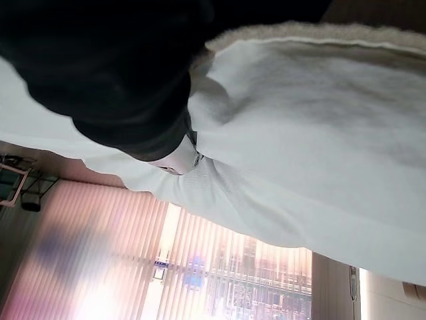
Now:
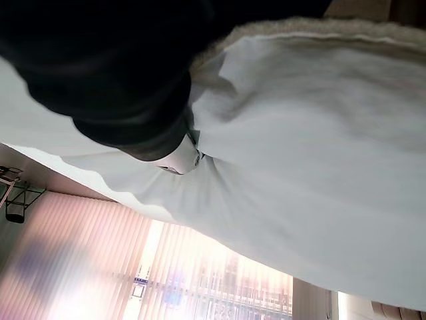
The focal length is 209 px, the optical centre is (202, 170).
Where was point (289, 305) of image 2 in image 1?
[308, 286]
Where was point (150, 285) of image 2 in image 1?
[170, 267]
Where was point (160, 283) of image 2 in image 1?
[180, 265]
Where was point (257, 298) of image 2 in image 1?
[276, 279]
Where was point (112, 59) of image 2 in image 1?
on the gripper
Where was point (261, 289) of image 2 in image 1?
[279, 270]
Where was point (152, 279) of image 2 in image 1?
[172, 262]
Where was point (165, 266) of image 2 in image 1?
[184, 250]
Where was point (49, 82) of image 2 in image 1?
on the gripper
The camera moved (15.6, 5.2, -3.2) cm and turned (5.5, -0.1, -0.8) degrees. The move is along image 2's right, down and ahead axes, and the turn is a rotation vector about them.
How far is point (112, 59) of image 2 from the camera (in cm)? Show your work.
Match in image 1: it moves with the camera, so can't triangulate
Depth ≈ 6.2 cm
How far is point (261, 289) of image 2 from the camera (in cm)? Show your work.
Match in image 1: (279, 270)
Lens distortion: small
Without the rotation = (279, 270) rotated by (-5.5, 0.1, 0.8) degrees = (282, 297)
Parallax in x = 282 - 261 = 21 px
Pixels from centre = 282 - 202 = 80 px
Depth = (focal length · move right - pixels from centre · move ahead) / parallax = (209 · 15.6 - 80 · (-3.2)) / 21 = (3260.4 - (-256)) / 21 = 3516.4 / 21 = 167.4 cm
